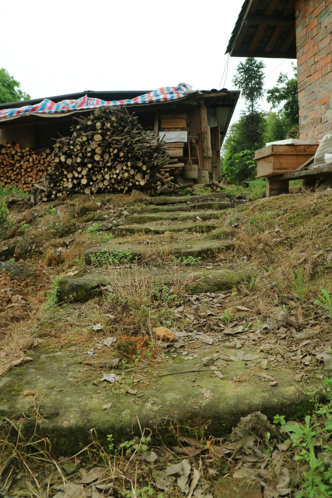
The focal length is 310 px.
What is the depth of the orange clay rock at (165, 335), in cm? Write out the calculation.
Edges: (152, 330), (175, 337)
Real size ≈ 17.8 cm
Size in the image = √((175 − 152)² + (337 − 330)²) = 24 px
Depth = focal length × real size / size in the image = 310 × 17.8 / 24 = 229.9 cm
